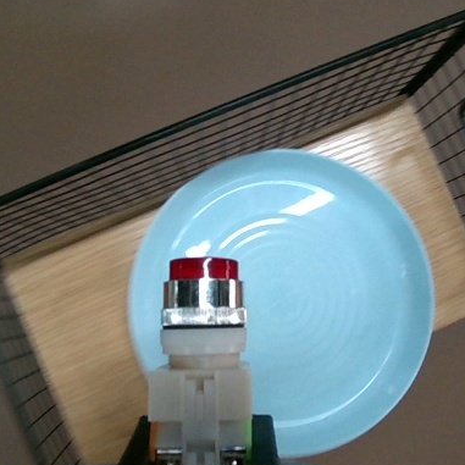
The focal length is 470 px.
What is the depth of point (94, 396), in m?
0.302
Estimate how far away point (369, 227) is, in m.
0.299
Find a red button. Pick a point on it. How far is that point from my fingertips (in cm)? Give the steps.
Where the fingertips would meet: pixel (205, 442), depth ≈ 16.4 cm
Red button: pixel (195, 267), depth ≈ 15.0 cm
Ahead = object depth − fingertip depth = 15.0 − 16.4 = -1.4 cm
Right of the fingertips ≈ -0.2 cm
Down from the fingertips ≈ -6.1 cm
Total distance = √(ahead² + right² + down²) = √((-1.4)² + (-0.2)² + (-6.1)²) = 6.3 cm
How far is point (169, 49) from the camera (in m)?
0.467
